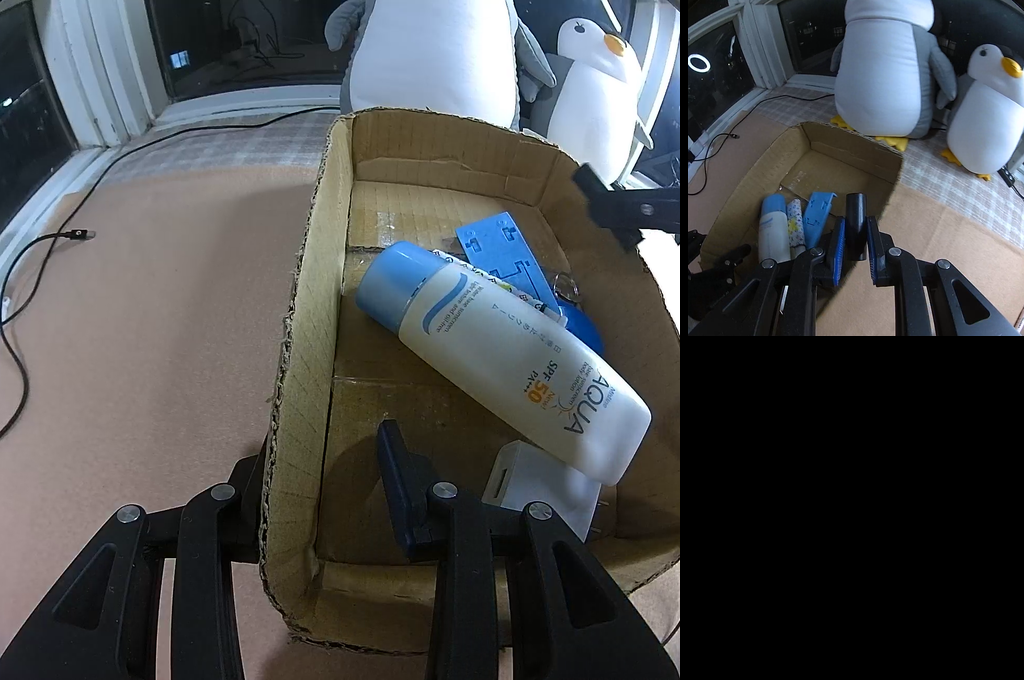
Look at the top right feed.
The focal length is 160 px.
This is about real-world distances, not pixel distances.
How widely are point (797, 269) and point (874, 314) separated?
0.482 ft

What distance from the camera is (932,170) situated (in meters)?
0.234

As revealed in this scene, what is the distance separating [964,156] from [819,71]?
0.452 meters

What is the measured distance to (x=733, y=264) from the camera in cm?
12.5

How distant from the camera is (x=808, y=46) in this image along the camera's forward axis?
1.224 ft

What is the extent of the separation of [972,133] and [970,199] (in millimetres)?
101

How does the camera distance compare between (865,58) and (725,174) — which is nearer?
(865,58)

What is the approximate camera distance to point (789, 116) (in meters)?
0.348

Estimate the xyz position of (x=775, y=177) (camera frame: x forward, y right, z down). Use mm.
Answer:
(219, -121, 12)

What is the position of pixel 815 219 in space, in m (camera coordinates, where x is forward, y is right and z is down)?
(0.176, -0.048, 0.060)

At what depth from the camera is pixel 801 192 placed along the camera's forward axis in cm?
21.7

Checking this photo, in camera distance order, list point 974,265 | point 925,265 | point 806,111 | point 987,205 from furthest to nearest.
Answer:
point 806,111, point 987,205, point 974,265, point 925,265

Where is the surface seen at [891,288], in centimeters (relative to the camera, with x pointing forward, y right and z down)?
(14.4, 4.2, 13.9)

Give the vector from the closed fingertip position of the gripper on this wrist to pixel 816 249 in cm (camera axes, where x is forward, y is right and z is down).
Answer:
(-5.0, -2.2, -0.2)

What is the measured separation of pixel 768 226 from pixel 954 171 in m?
0.285

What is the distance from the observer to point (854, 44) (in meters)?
0.172

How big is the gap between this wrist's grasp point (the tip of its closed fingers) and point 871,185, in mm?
95

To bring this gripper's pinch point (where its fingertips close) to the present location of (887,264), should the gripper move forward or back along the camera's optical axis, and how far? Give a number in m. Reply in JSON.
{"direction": "back", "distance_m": 0.057}

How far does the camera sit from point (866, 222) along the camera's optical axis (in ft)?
0.376

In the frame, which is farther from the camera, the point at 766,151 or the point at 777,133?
the point at 777,133

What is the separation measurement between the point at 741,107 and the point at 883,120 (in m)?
0.486

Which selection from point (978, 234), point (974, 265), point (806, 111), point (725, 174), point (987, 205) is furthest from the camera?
point (806, 111)

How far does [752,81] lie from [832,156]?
0.487m

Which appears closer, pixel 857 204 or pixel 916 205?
pixel 857 204

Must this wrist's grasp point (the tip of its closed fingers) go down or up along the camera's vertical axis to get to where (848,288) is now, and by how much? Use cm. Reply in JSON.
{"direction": "down", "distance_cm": 9.4}

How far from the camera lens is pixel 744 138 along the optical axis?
1.052 ft

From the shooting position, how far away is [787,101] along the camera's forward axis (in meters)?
0.395
